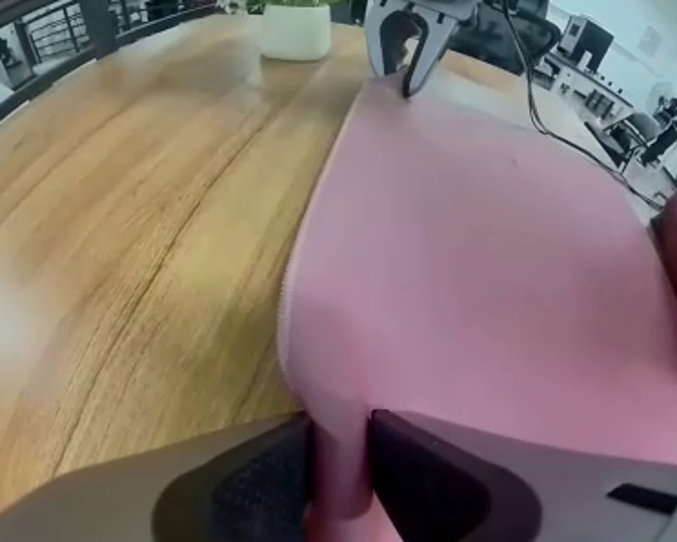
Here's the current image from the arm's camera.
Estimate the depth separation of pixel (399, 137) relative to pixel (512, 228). 4.5 cm
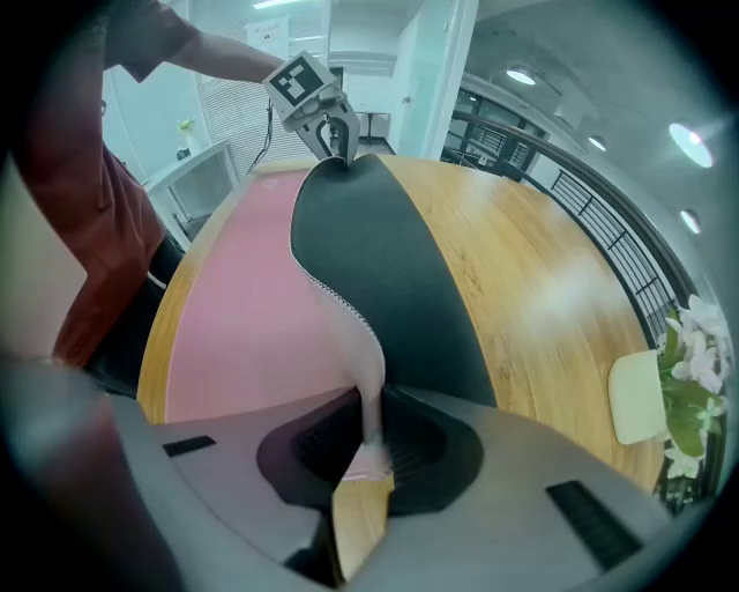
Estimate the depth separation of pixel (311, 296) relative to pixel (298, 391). 3.4 cm
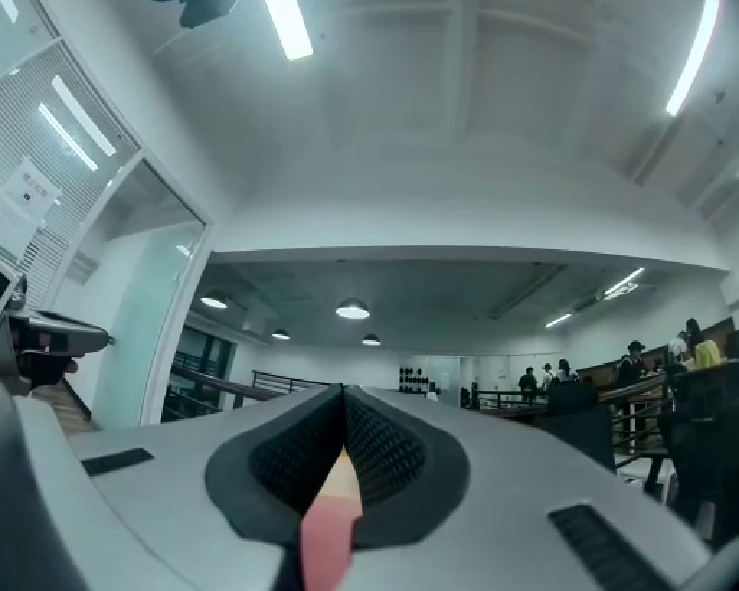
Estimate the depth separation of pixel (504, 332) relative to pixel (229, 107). 486.2 cm
